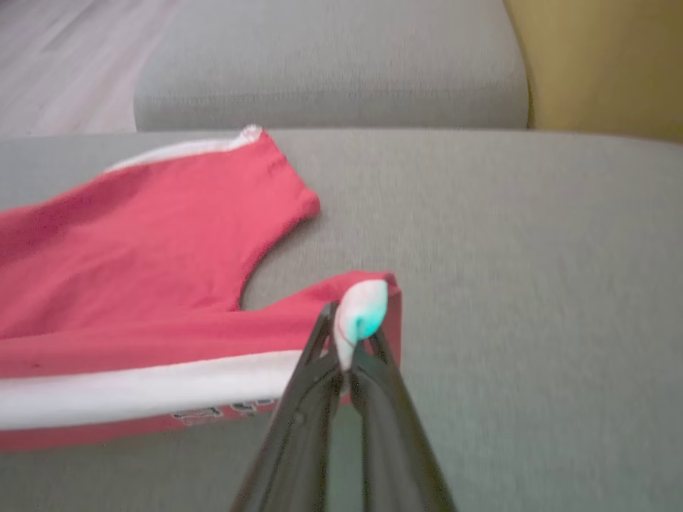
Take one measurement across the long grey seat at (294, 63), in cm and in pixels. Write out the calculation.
Actual size ~ 51.9 cm
Edge pixels: (146, 65), (523, 62)
Size in the image = sqrt((523 - 146)**2 + (65 - 62)**2) = 377 px
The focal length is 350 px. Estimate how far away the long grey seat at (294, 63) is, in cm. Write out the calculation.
Depth = focal length * actual size / size in the image = 350 * 51.9 / 377 = 48.2 cm
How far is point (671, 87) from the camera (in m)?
0.338
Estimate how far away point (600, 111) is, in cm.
38.6
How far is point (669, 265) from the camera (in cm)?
24.3
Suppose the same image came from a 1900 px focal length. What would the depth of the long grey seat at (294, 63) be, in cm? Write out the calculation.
Depth = focal length * actual size / size in the image = 1900 * 51.9 / 377 = 261.6 cm
